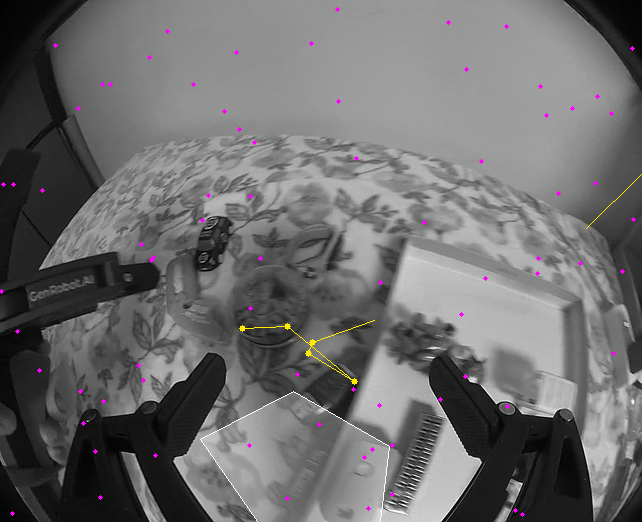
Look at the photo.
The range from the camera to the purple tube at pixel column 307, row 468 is 14.3 centimetres.
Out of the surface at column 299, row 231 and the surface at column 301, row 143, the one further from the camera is the surface at column 301, row 143.
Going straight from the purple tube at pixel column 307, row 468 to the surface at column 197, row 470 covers 10.2 centimetres.
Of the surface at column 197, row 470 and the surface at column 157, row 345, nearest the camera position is the surface at column 197, row 470.
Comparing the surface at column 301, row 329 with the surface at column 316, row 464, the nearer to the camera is the surface at column 316, row 464.
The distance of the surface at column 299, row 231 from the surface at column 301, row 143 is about 24.0 centimetres.
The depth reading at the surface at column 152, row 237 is 30.4 centimetres.
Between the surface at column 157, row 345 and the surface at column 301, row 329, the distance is 16.1 centimetres.
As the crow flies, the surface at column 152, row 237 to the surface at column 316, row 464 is 36.3 centimetres.
